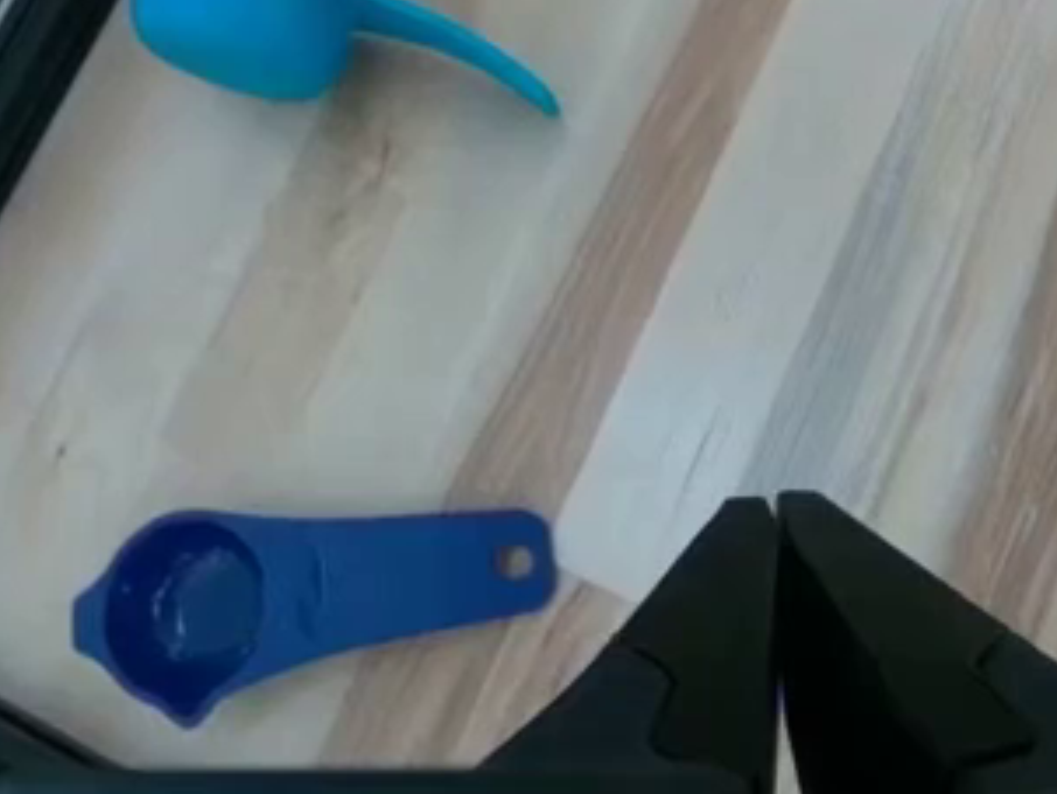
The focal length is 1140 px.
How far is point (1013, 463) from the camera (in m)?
0.307
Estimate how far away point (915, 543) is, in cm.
30.7
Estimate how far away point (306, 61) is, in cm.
34.3
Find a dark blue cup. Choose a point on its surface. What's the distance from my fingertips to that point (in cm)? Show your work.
Where the fingertips would meet: at (770, 546), depth ≈ 11.0 cm
Dark blue cup: at (288, 613), depth ≈ 31.0 cm
Ahead = object depth − fingertip depth = 31.0 − 11.0 = 20.0 cm
Right of the fingertips ≈ -11.3 cm
Down from the fingertips ≈ 5.4 cm
Straight-line distance = √(ahead² + right² + down²) = √(20.0² + (-11.3)² + 5.4²) = 23.6 cm
